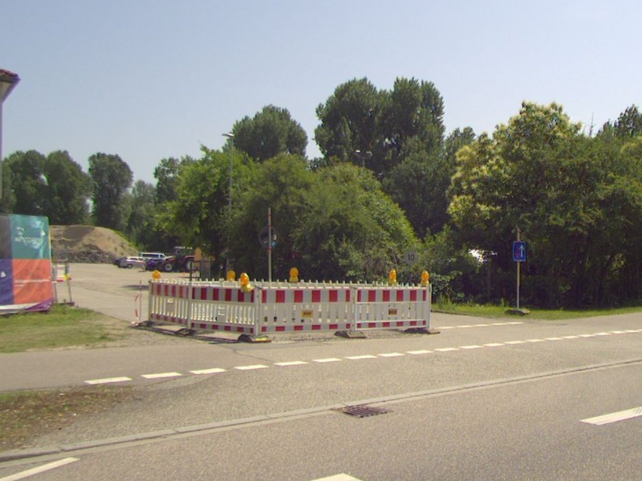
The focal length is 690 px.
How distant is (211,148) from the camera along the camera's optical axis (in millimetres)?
42452

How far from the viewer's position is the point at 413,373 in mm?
9751

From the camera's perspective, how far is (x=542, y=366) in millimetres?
10455

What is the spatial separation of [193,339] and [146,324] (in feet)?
9.98

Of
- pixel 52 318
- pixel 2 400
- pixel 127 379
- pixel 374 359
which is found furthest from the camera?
pixel 52 318

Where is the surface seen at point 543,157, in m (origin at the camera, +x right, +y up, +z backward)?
(9.11, 3.26, -27.37)

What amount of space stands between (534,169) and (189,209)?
68.7 ft

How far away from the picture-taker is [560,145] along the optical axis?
27.3 meters

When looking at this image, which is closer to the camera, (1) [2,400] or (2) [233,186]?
(1) [2,400]

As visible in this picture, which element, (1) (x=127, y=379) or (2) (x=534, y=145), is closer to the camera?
(1) (x=127, y=379)

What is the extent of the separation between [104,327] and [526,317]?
11.8 meters

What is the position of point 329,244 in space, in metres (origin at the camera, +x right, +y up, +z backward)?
(0.42, -0.19, -30.45)

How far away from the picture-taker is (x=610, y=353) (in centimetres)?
1205

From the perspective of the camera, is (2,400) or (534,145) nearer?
(2,400)

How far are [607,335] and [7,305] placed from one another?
48.9 feet

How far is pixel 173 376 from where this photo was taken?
9284mm

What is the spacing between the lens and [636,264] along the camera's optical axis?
31209mm

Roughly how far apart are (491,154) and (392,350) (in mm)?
20916

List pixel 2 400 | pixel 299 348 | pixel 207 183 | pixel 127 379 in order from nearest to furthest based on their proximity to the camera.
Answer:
pixel 2 400, pixel 127 379, pixel 299 348, pixel 207 183

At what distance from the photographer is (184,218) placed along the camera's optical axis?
40642mm

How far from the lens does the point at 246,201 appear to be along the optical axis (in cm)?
3432

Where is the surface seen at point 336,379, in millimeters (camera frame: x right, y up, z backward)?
(215, -1792, -9105)

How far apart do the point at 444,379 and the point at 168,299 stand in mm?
9766
